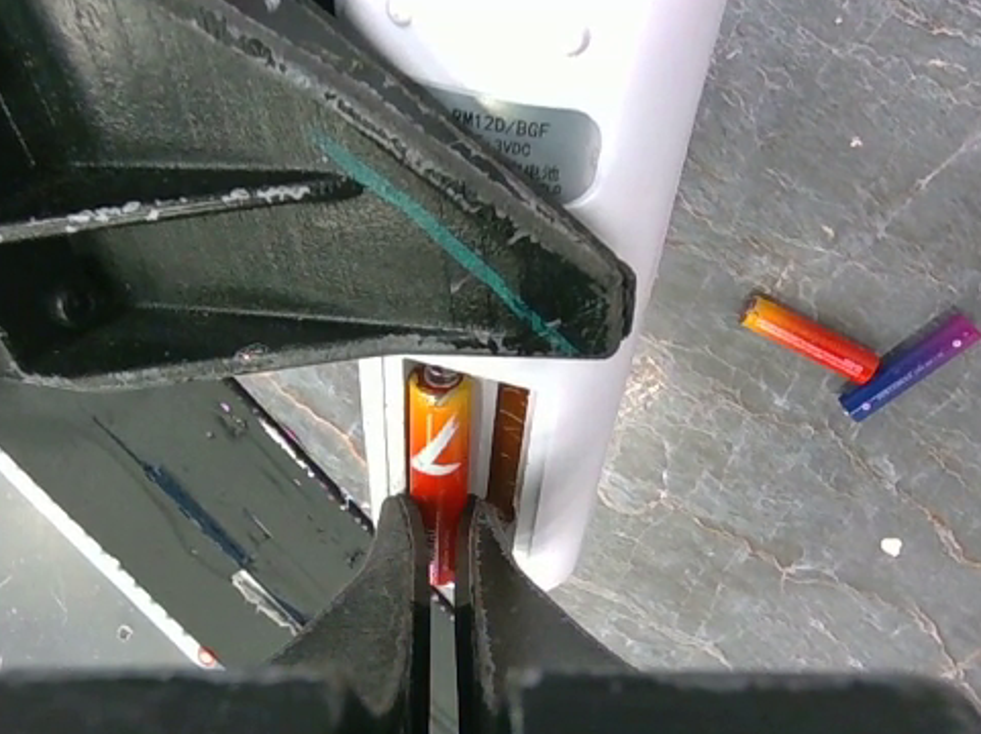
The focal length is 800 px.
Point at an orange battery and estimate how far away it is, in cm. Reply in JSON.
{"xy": [765, 317], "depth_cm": 24.8}
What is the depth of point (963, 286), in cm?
23.9
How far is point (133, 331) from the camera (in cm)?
11.1
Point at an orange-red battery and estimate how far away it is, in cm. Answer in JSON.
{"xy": [439, 392], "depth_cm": 12.4}
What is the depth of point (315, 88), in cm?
8.1
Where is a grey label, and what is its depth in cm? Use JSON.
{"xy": [551, 143], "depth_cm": 8.9}
